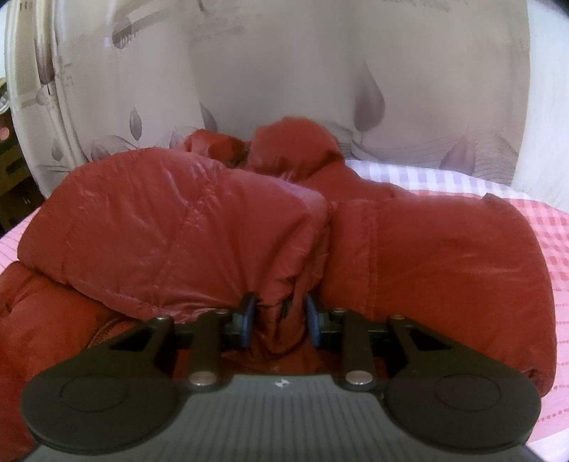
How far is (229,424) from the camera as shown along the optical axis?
0.137ft

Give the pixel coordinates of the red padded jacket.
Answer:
(178, 231)

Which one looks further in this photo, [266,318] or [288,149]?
[288,149]

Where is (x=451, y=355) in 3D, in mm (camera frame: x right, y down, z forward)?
(47, 32, 58)

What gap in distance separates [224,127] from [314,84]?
0.539 ft

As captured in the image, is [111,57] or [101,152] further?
[101,152]

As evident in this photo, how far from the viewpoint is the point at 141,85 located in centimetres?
42.5

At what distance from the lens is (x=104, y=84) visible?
0.43 meters

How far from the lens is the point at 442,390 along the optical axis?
0.152 feet

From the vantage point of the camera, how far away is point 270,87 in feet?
1.05

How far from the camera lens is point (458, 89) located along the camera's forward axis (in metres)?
0.23

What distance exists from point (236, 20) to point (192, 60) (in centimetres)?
9.9

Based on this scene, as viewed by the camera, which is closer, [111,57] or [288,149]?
[288,149]

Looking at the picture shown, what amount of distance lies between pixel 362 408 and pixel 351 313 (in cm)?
4.9

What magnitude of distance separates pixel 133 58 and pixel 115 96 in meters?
0.11

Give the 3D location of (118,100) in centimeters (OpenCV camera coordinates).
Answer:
(-37.1, -32.5, 46.0)

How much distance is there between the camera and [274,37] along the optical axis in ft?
0.87

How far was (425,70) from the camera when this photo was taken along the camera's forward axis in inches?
9.08
